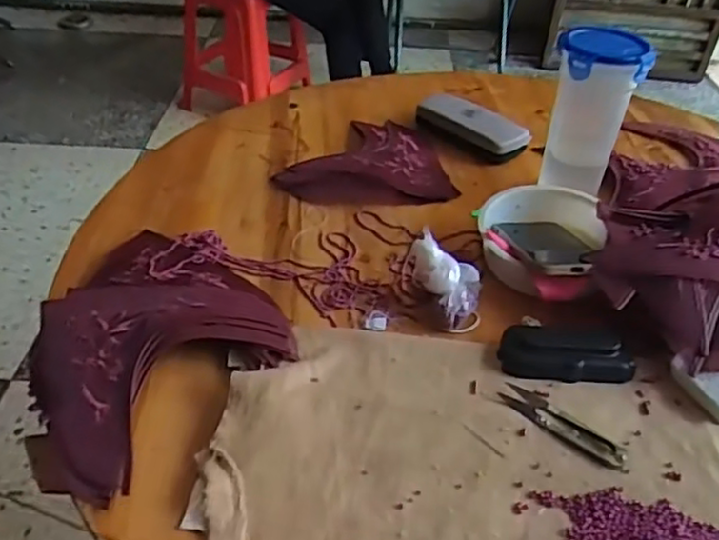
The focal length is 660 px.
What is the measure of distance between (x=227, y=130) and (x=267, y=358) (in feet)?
1.446

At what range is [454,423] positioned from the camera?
0.512 meters

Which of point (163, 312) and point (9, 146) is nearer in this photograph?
point (163, 312)

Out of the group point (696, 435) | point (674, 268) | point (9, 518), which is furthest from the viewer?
point (9, 518)

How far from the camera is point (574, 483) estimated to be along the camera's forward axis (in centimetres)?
47.7

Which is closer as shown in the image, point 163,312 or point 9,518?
point 163,312

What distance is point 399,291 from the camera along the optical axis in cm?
64.6

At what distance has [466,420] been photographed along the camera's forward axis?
0.514 meters

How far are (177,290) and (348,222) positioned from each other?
0.221m

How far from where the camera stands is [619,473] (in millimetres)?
481

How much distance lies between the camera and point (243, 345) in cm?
56.0

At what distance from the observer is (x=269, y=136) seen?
888 mm

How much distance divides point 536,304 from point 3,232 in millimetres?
1742

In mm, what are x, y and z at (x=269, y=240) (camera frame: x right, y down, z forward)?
(-97, -32, 713)

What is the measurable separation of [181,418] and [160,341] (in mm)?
67

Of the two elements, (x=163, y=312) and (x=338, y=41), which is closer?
(x=163, y=312)

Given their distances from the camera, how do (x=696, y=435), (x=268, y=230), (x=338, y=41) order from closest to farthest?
(x=696, y=435) < (x=268, y=230) < (x=338, y=41)

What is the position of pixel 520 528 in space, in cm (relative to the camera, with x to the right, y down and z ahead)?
(11.0, 17.6, 45.1)

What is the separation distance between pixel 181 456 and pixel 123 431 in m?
0.050

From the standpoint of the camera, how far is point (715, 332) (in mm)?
543

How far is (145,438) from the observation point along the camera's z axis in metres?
0.503

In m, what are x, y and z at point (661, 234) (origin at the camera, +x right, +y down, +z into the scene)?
(0.275, -0.032, 0.602)

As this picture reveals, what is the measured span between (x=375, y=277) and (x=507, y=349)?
0.156m
